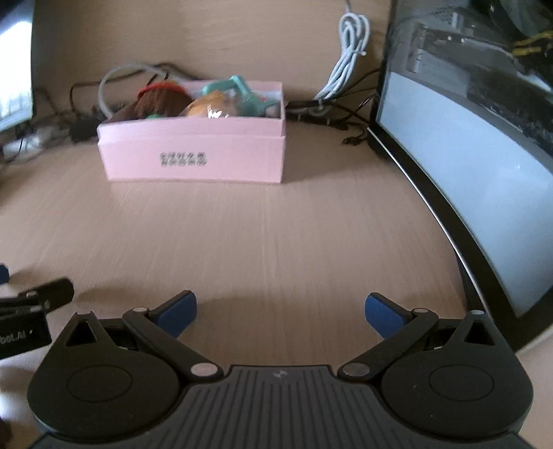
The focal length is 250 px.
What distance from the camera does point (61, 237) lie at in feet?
0.613

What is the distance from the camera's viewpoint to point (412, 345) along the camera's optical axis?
6.5 cm

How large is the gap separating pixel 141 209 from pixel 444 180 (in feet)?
0.938

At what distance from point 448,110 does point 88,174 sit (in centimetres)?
41.1

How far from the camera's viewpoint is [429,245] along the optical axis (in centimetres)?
22.1

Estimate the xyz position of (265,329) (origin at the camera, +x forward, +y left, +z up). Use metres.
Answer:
(0.155, 0.009, -0.058)

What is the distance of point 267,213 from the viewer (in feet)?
0.757

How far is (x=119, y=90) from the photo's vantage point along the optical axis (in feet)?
1.180

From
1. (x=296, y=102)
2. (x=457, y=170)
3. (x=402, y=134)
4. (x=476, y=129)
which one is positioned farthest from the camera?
(x=296, y=102)

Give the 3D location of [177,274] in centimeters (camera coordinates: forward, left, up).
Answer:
(17.7, 7.4, -2.8)

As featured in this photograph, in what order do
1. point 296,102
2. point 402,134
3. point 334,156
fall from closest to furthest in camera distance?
point 402,134, point 334,156, point 296,102

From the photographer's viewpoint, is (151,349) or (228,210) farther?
(228,210)

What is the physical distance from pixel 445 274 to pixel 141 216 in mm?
278

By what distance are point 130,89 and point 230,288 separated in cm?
42.5

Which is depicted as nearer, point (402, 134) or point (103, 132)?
point (103, 132)

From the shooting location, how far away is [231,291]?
17.2 centimetres

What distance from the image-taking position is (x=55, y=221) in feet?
0.657

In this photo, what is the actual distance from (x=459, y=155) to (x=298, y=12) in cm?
32.1

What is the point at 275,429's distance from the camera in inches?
1.54

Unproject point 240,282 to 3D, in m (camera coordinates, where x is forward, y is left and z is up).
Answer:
(0.178, 0.027, -0.033)

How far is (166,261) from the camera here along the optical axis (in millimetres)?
183

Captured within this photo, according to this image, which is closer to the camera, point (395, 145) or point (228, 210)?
point (228, 210)

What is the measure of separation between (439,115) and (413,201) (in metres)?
0.104
